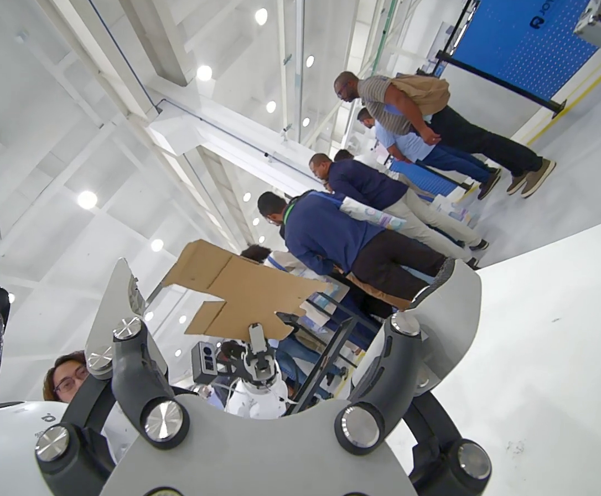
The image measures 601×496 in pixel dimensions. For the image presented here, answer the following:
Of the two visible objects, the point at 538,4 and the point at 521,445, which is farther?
the point at 538,4

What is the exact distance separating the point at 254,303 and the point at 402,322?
0.301 m

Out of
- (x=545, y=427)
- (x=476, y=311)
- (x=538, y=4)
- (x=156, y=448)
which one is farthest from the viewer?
(x=538, y=4)

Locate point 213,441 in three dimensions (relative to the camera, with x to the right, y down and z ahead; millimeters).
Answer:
(-19, 42, 56)

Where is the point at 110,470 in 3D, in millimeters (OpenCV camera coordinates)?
(-48, 57, 61)

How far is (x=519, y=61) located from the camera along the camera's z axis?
2292 mm

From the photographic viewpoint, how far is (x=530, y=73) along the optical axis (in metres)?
2.326

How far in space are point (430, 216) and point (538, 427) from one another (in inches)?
87.94

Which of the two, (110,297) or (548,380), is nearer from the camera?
(110,297)

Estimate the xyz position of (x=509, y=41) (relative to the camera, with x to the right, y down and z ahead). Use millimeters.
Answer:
(1809, -1773, 2202)

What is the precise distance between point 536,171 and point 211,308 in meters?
2.858

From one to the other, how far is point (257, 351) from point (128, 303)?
0.346 m

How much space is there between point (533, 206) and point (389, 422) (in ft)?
8.565

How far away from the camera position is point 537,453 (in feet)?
0.857

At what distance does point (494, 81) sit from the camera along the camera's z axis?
2.527 meters

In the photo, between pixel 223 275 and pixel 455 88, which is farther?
pixel 455 88

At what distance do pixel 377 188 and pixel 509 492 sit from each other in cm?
199.3

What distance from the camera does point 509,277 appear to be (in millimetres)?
493

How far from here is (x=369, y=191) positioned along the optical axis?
6.849 ft

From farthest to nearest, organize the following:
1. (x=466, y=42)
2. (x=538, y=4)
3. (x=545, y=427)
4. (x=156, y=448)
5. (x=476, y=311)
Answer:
(x=466, y=42) > (x=538, y=4) > (x=545, y=427) > (x=476, y=311) > (x=156, y=448)

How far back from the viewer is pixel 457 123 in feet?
7.279

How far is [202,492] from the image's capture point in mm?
47

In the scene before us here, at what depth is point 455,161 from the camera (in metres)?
2.902
